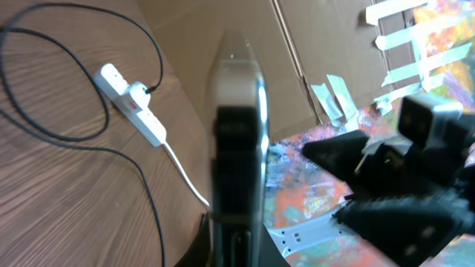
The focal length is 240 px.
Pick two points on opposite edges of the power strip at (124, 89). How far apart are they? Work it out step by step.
Physical size ~ 20.0 cm
Endpoints: (103, 66), (165, 134)
Size in pixels = sqrt((165 - 103)**2 + (134 - 66)**2) = 92 px
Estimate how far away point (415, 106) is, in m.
0.22
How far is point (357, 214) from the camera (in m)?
0.18
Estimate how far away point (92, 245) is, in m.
0.33
